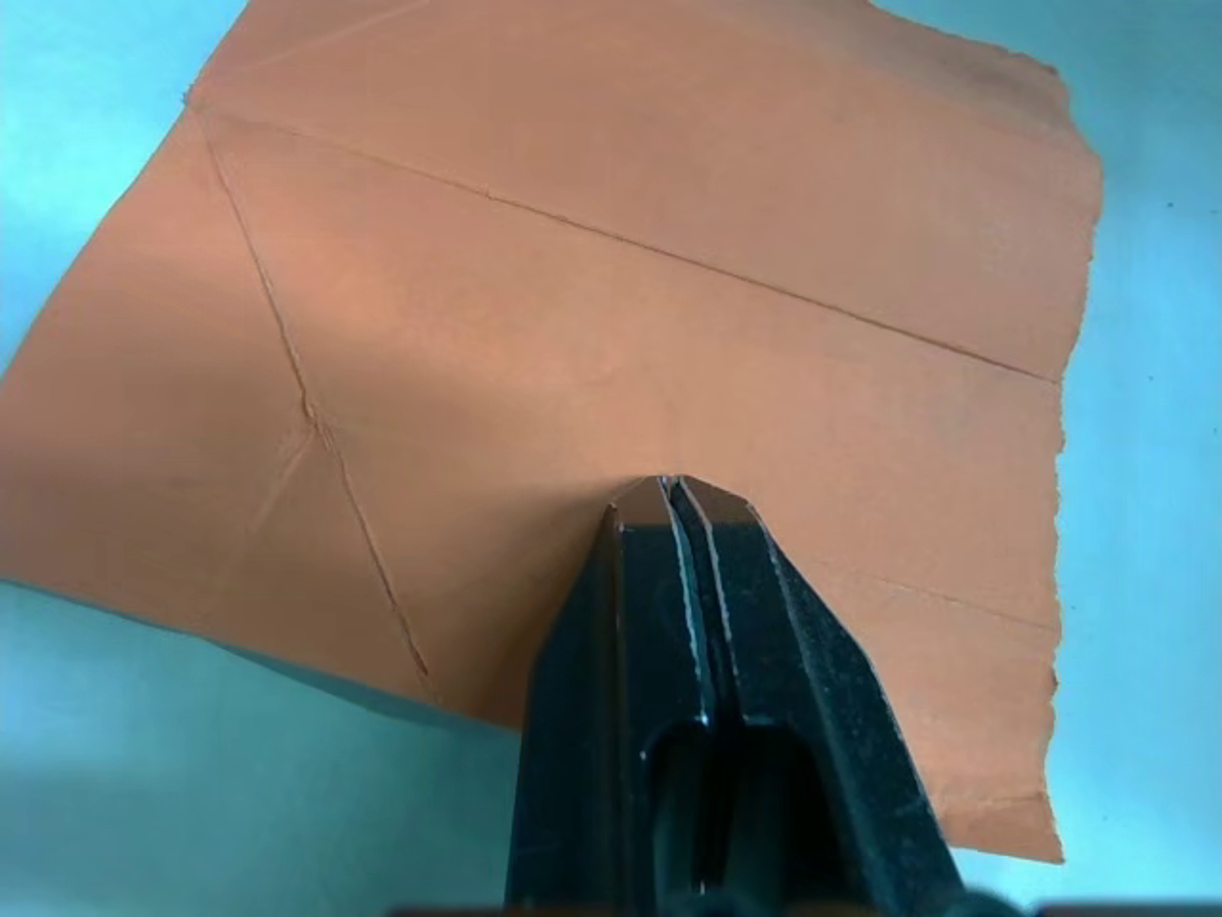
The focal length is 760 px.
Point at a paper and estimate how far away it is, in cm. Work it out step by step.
Location: (451, 268)
Edges: (112, 210), (1052, 460)
Apparent size = sqrt((1052 - 112)**2 + (460 - 210)**2) = 973 px
Real size ~ 14.5 cm
Distance = focal length * real size / apparent size = 760 * 14.5 / 973 = 11.3 cm
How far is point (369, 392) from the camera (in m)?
0.099
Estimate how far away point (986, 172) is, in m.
0.134
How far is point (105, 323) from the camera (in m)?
0.098
